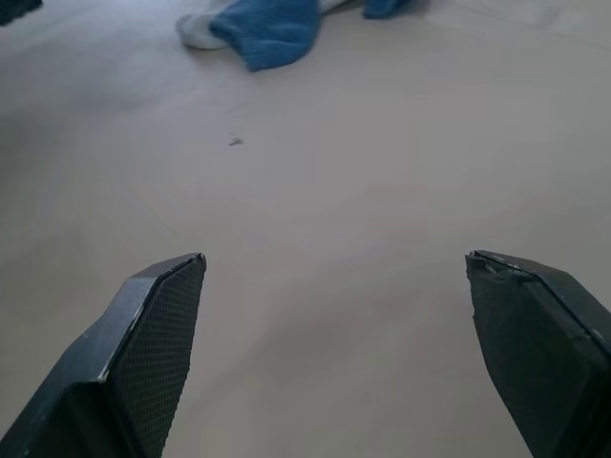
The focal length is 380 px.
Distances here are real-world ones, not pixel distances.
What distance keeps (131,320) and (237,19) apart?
0.988 feet

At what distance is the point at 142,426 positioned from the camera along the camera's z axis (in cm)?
6.3

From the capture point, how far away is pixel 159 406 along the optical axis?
0.070 meters

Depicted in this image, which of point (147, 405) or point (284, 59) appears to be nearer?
point (147, 405)

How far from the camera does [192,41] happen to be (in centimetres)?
33.1

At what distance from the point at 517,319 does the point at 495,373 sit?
1.6cm

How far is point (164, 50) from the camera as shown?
33.9 centimetres

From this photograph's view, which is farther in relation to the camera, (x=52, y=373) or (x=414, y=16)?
(x=414, y=16)

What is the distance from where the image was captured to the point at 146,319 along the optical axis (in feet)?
0.216

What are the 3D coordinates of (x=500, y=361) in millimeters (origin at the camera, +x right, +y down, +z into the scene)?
(43, 29, 80)

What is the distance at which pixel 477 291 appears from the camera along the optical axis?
0.093 meters

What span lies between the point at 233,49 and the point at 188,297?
280 mm

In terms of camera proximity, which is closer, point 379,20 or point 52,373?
point 52,373

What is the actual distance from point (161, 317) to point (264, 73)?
0.255 meters

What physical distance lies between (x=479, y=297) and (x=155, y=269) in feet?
0.253

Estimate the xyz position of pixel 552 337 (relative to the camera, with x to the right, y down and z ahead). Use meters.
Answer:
(0.044, 0.019, 0.064)

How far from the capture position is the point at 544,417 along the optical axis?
0.217 ft

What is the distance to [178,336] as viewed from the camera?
81mm

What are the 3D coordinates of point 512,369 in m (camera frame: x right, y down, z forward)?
(0.043, 0.029, 0.076)

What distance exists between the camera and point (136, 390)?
0.202 feet

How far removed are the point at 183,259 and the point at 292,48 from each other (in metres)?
0.236
